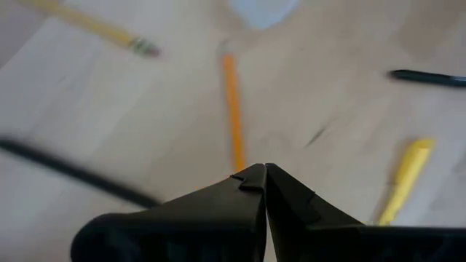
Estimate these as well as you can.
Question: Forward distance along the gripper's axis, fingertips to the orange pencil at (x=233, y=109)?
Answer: 0.105 m

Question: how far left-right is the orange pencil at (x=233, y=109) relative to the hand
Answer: left by 0.012 m

